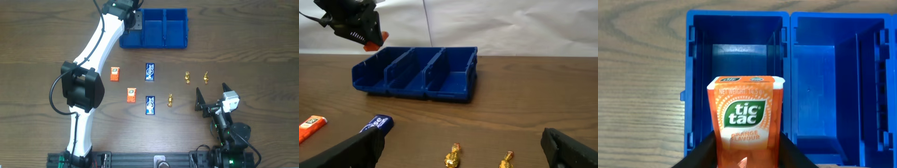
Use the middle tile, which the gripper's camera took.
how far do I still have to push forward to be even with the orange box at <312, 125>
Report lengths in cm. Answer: 17.6 centimetres
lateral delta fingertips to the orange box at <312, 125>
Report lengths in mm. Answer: left 313 millimetres
